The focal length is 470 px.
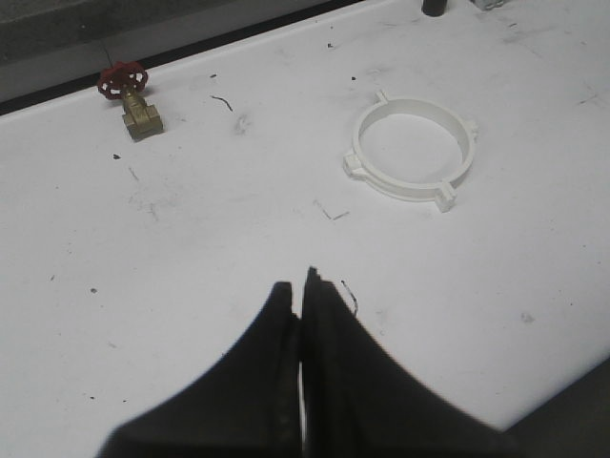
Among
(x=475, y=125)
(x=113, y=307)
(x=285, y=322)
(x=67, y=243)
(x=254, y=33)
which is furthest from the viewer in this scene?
(x=254, y=33)

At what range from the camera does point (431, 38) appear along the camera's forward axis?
58.3cm

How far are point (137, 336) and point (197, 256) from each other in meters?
0.08

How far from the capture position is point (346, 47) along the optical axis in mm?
570

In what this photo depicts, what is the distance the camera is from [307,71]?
544 millimetres

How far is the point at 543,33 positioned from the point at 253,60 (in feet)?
1.20

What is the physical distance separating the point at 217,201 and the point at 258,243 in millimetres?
61

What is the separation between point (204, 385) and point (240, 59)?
0.52 metres

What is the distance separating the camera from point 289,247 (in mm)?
409

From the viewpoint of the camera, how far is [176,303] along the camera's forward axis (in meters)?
0.38

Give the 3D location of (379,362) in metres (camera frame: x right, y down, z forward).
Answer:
(0.013, 0.027, 0.082)

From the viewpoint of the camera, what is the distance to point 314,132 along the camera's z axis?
0.49 metres

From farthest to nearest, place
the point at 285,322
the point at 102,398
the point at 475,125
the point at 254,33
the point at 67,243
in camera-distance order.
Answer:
the point at 254,33 → the point at 475,125 → the point at 67,243 → the point at 102,398 → the point at 285,322

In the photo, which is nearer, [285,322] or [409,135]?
[285,322]

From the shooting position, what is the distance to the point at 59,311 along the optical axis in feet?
1.22

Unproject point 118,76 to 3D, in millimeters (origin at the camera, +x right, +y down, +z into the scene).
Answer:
(-188, -132, 473)

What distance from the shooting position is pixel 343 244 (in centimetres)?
41.1

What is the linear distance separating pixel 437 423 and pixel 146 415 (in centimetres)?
3.9

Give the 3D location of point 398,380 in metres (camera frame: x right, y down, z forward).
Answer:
(0.015, 0.028, 0.076)

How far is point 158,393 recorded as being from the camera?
0.34 metres

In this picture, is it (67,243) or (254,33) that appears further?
(254,33)

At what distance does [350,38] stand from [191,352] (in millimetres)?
414

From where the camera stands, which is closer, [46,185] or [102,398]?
[102,398]
